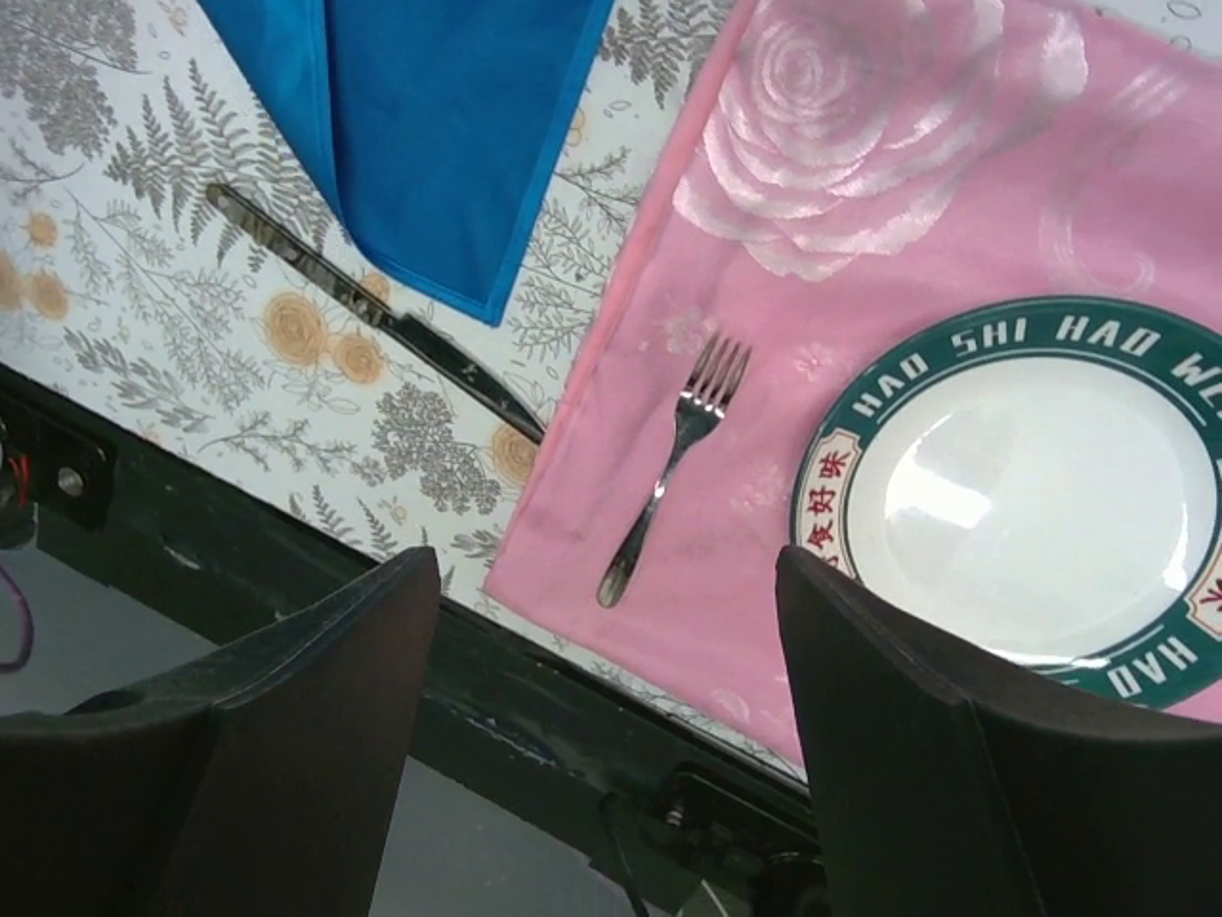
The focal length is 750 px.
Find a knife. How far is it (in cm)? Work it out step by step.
Location: (461, 367)
Endpoints: (206, 190), (543, 428)
Size in pixels = √((543 − 206)² + (428 − 190)²) = 413 px
Physical size ≈ 21.6 cm
Depth = focal length × physical size ÷ size in pixels = 750 × 21.6 ÷ 413 = 39.2 cm
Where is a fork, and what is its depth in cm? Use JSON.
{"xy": [718, 371], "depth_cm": 35.0}
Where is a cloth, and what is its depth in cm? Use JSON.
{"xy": [422, 109], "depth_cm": 35.2}
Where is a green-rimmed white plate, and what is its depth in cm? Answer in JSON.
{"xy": [1016, 476], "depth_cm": 32.7}
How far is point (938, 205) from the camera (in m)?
0.30
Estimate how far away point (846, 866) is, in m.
0.10
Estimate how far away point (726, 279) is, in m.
0.33
